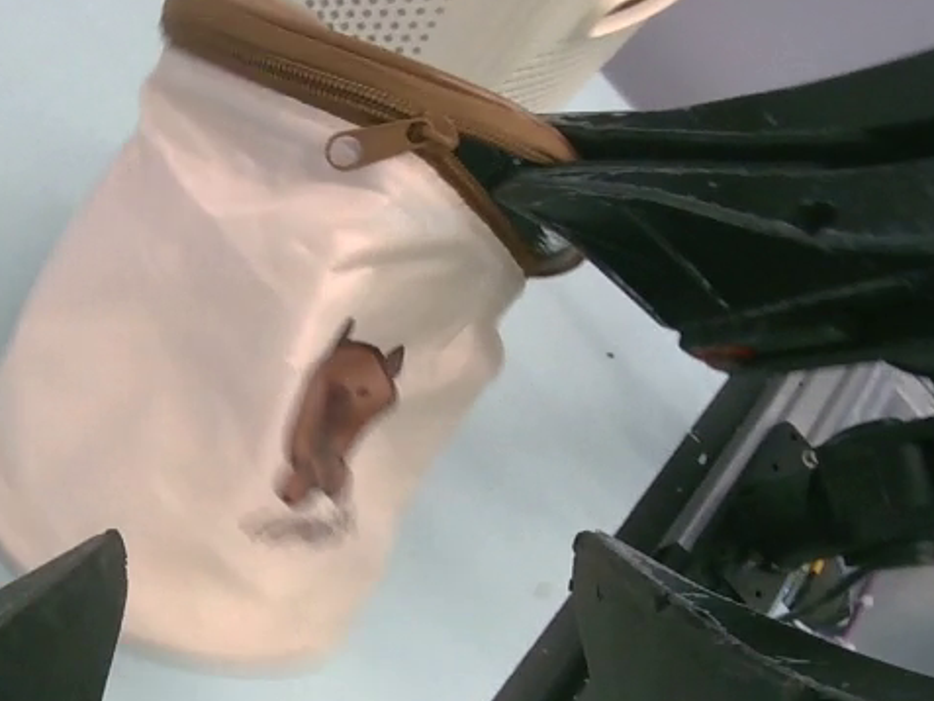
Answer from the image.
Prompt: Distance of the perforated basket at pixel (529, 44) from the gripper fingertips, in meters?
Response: 0.408

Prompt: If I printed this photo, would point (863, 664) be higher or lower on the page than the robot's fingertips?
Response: lower

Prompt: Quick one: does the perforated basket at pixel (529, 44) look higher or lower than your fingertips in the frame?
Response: higher

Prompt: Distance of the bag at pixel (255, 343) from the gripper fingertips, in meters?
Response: 0.094

